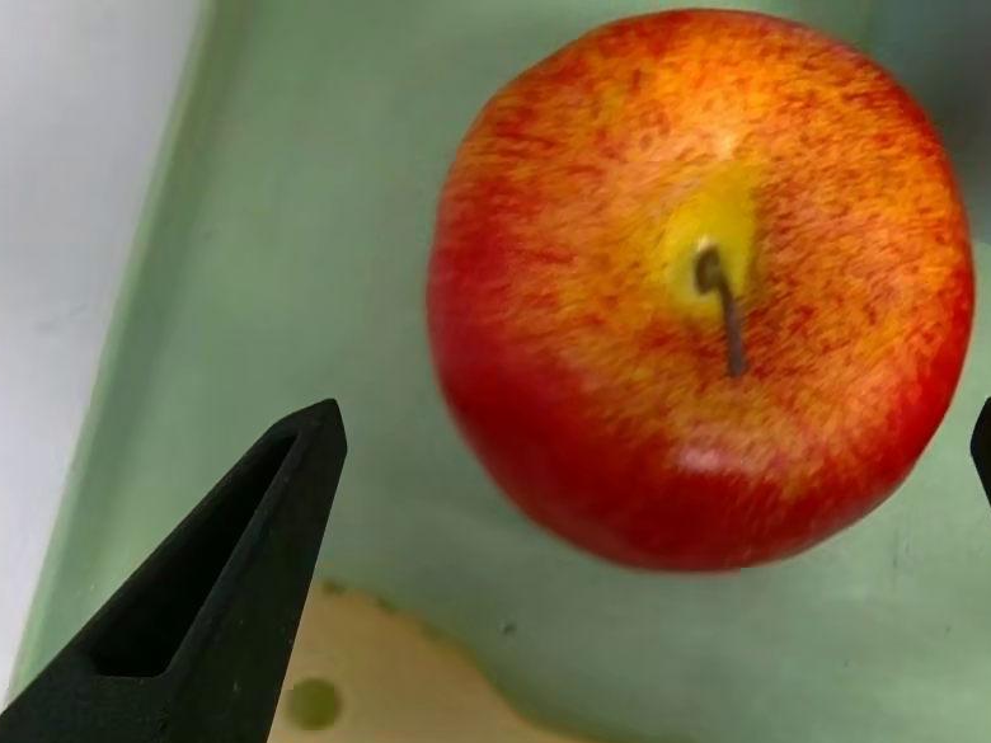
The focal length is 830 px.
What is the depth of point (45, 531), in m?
0.170
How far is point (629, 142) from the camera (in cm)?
10.1
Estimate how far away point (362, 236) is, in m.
0.166
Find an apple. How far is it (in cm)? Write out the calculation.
Location: (699, 282)
Opposite edges: (427, 290), (973, 290)
Size in the image = 973 - 427 = 546 px
True size: about 7.1 cm
Distance from the camera = focal length * true size / size in the image = 830 * 7.1 / 546 = 10.8 cm
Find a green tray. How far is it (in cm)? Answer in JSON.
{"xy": [829, 673], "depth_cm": 16.8}
